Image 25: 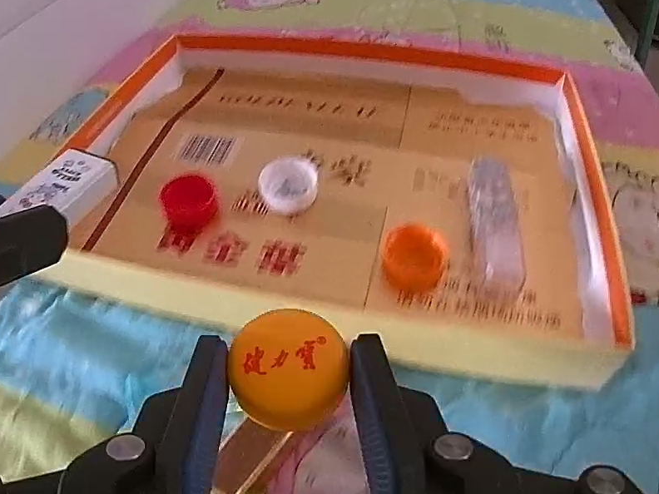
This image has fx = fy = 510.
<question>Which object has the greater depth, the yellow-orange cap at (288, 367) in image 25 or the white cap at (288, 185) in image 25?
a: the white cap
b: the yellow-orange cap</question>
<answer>a</answer>
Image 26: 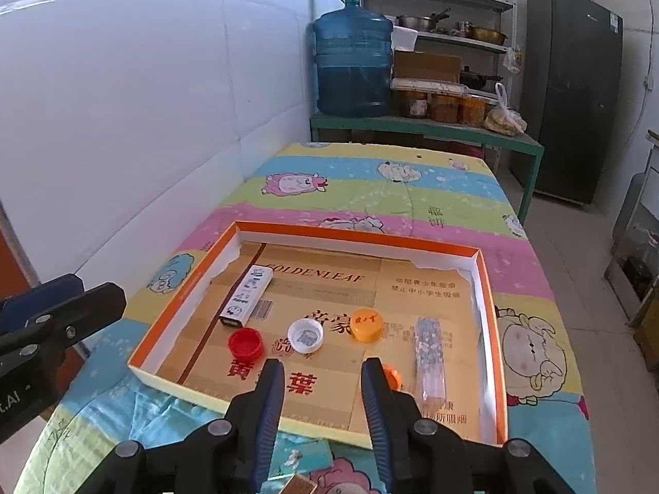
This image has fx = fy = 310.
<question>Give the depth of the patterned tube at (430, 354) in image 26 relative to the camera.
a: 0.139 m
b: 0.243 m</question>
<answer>b</answer>
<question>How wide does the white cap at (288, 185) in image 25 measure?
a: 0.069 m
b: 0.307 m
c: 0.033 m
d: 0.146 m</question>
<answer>c</answer>
